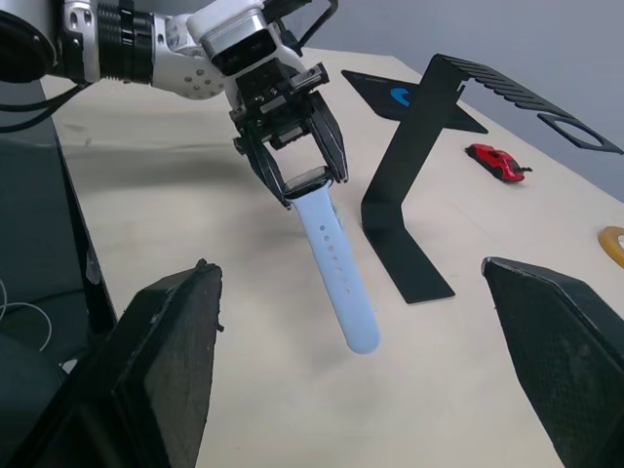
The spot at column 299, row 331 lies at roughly 27.0 cm from the camera.
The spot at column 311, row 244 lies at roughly 24.6 cm from the camera.
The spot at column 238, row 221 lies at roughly 34.1 cm from the camera.
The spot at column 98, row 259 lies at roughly 27.0 cm from the camera.
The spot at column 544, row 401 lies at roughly 7.6 cm from the camera.
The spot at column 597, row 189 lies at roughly 68.9 cm from the camera.
